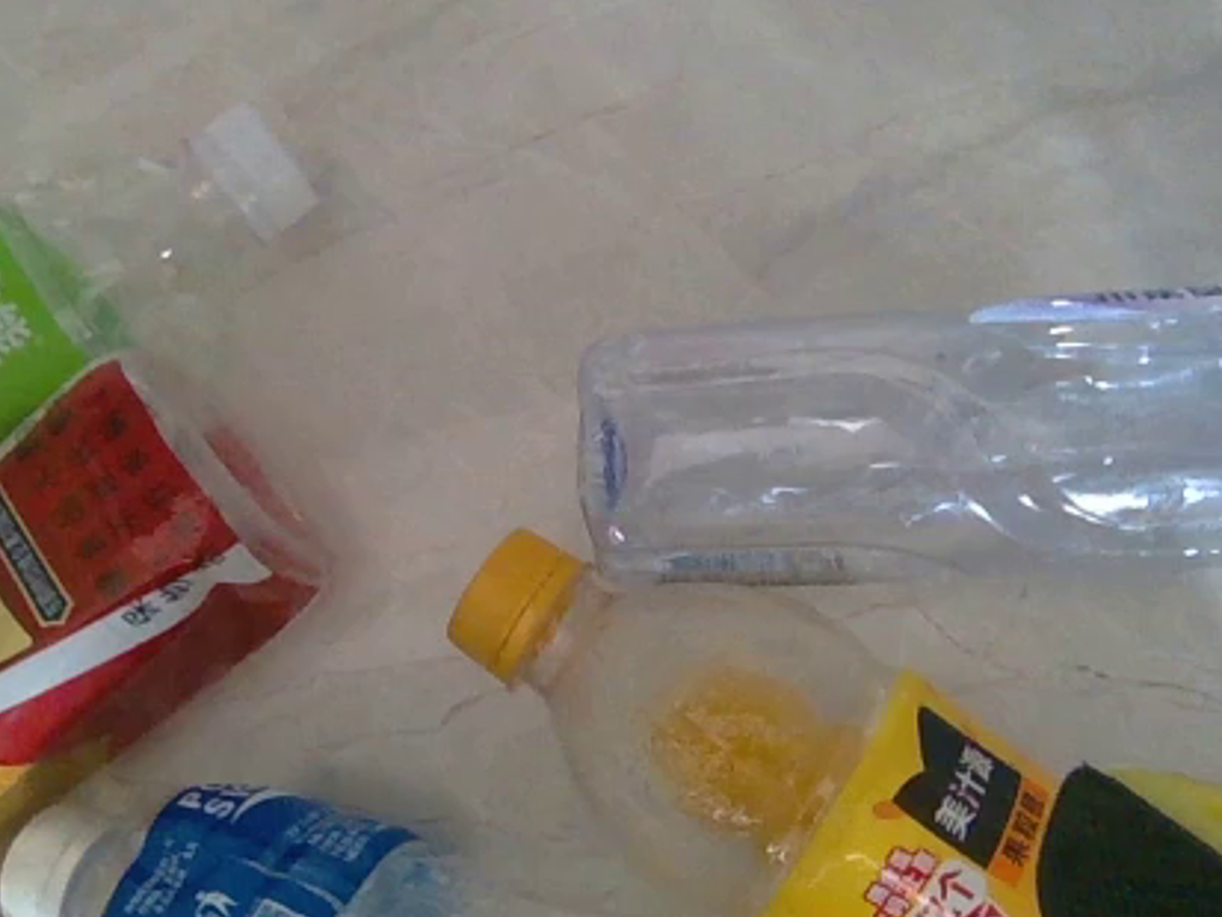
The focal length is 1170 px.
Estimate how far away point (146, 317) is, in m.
0.29
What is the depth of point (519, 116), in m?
0.32
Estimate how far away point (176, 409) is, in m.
0.25
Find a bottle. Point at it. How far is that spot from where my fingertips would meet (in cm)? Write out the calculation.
Where the fingertips would meet: pixel (466, 835), depth ≈ 9.3 cm
Bottle: pixel (1128, 424), depth ≈ 22.4 cm
Ahead = object depth - fingertip depth = 22.4 - 9.3 = 13.1 cm
Right of the fingertips ≈ 13.0 cm
Down from the fingertips ≈ -3.0 cm
Straight-line distance = sqrt(ahead^2 + right^2 + down^2) = sqrt(13.1^2 + 13.0^2 + (-3.0)^2) = 18.7 cm
